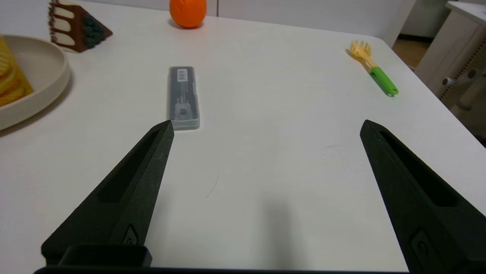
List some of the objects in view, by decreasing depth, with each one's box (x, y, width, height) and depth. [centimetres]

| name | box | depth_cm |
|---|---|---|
| white cabinet | [415, 0, 71, 144] | 107.9 |
| yellow green toy fork | [349, 40, 49, 56] | 47.5 |
| toy cake slice | [49, 0, 64, 53] | 36.0 |
| beige bowl | [0, 35, 70, 95] | 32.4 |
| gray plastic case | [168, 66, 32, 64] | 27.6 |
| yellow cloth | [0, 35, 33, 72] | 25.2 |

